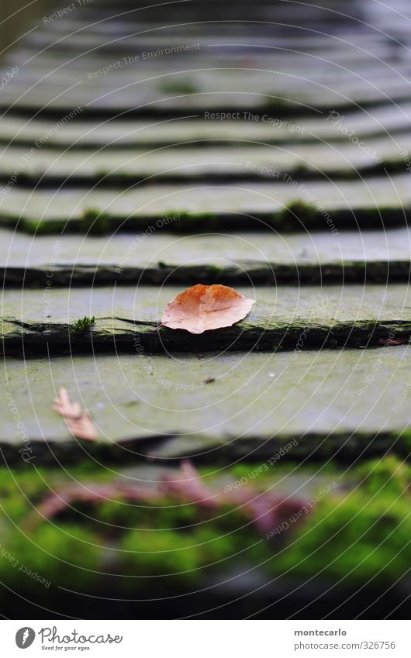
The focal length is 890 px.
Operator: Measure the straight-line distance from the surface at column 284, row 170 to the orange autumn leaf located at column 205, row 308. I need it in metres.
Robot: 0.226
Operator: Can you tell me whether the surface at column 284, row 170 or the orange autumn leaf located at column 205, row 308 is closer to the camera?
Robot: orange autumn leaf located at column 205, row 308
Operator: Which is more close to camera, the surface at column 250, row 525 or the surface at column 327, row 318?
Robot: surface at column 250, row 525
Operator: Tell me the distance between the surface at column 250, row 525 and the surface at column 327, row 318. I need it in metres.
Robot: 0.166
Operator: Camera-to-surface at column 58, row 535 range? I need it in metres.
Robot: 0.459
